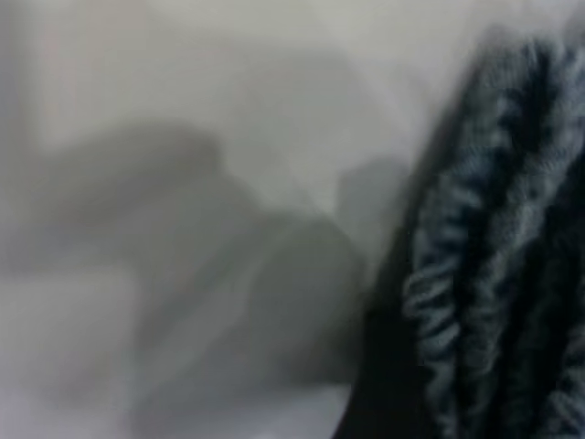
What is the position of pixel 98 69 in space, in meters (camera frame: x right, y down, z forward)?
(-0.031, -0.024, 0.087)

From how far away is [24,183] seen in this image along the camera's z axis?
8.5 centimetres

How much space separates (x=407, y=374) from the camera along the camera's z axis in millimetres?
101

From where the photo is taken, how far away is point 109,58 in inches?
3.46

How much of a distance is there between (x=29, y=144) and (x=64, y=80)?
0.42 inches

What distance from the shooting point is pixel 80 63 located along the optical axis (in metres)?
0.085

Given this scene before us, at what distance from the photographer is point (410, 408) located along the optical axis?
0.089m

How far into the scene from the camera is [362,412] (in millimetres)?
86

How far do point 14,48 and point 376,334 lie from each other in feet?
0.262

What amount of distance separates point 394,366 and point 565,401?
54 mm

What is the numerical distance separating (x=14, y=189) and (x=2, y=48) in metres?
0.020

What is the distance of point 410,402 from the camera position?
9.1cm

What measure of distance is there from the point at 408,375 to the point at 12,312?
0.222 ft

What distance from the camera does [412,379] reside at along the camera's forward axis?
0.095 m

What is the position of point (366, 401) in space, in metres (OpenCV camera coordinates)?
(0.011, 0.028, 0.089)

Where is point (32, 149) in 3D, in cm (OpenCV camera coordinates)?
(-4.0, -1.1, 8.4)

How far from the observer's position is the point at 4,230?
3.38 inches
